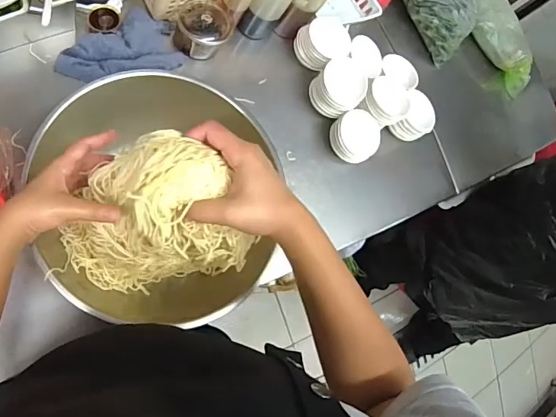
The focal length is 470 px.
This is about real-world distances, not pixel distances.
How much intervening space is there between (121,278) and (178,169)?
21.9 centimetres

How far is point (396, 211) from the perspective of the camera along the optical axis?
79.2cm

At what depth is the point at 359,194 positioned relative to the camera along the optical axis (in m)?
0.758

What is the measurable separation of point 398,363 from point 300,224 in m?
0.158

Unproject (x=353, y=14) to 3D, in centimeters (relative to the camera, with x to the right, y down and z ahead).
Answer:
(15.8, -35.9, 82.9)

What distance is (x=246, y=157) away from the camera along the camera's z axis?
16.46 inches

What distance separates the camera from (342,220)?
0.740 metres

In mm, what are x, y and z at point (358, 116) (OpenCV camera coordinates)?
(128, -139, 712)

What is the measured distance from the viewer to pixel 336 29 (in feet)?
2.348

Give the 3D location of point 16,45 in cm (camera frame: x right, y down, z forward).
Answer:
(-36.6, -24.8, 58.1)

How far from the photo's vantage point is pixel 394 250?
4.561ft

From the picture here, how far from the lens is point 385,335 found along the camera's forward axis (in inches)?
16.51

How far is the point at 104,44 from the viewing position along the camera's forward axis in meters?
0.600

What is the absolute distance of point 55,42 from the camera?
0.606 meters
